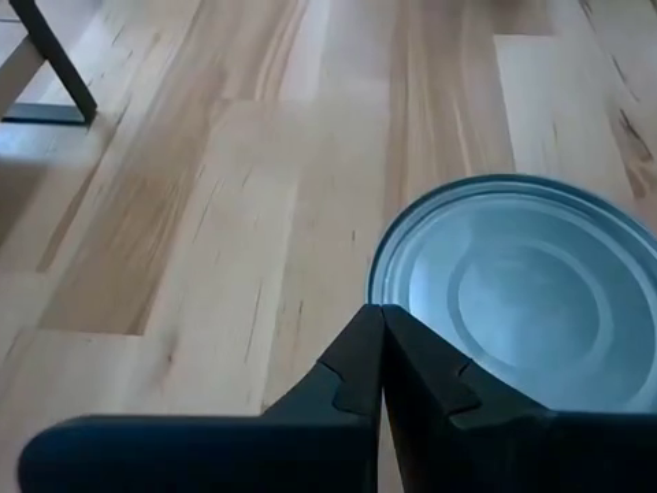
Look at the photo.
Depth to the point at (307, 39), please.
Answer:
20.9 centimetres
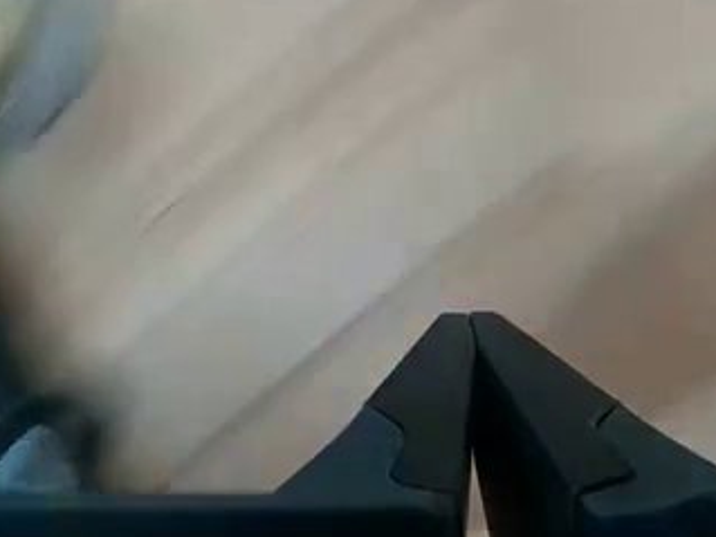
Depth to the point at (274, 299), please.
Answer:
21.8 centimetres
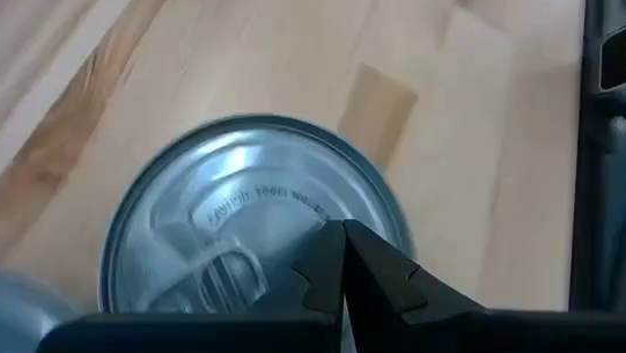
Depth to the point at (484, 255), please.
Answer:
16.4 centimetres
